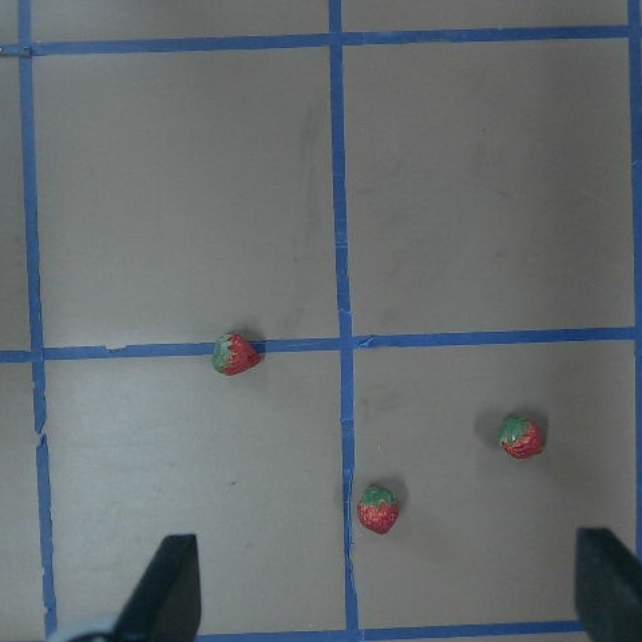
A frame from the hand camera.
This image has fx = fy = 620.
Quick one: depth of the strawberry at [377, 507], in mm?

475

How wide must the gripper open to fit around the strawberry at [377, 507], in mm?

31

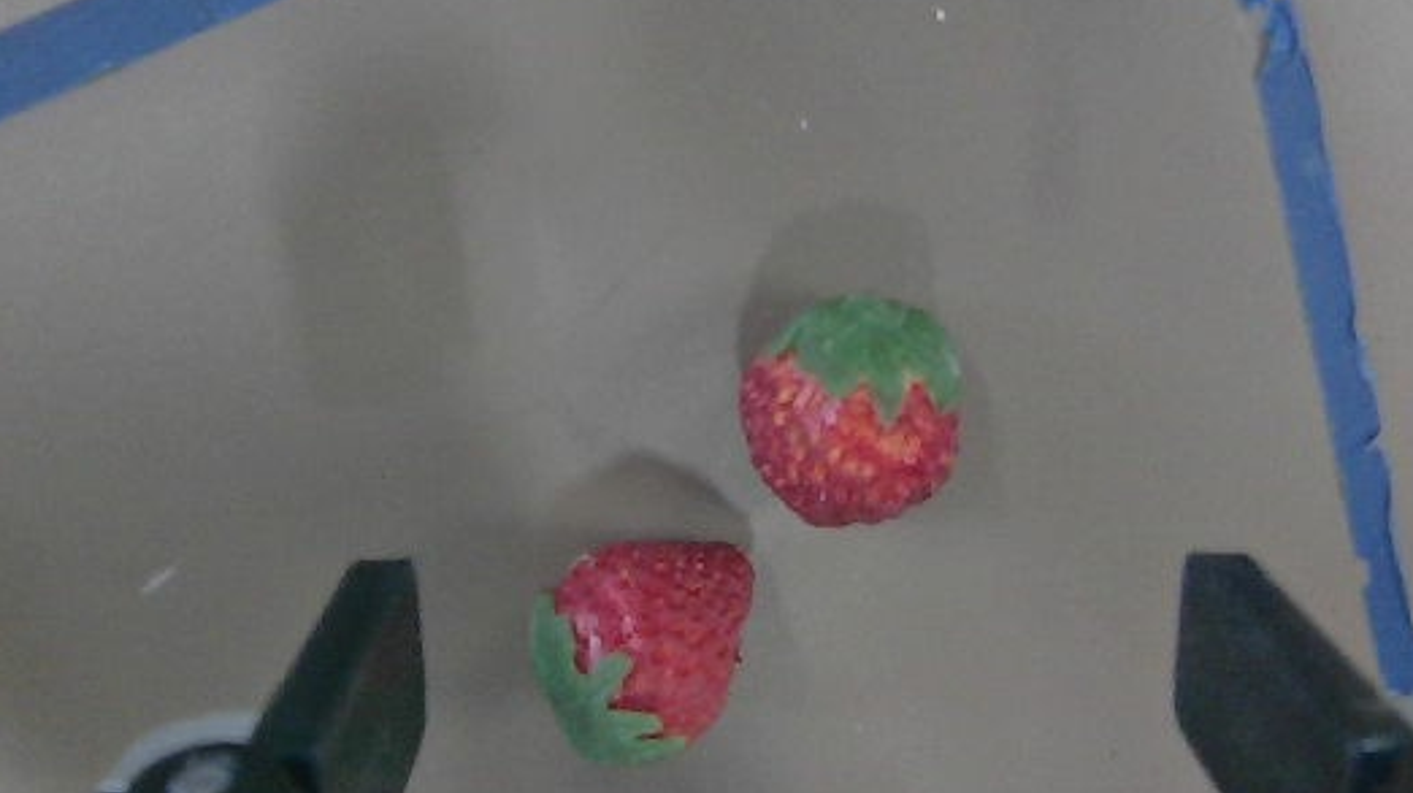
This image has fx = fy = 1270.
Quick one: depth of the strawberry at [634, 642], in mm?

175

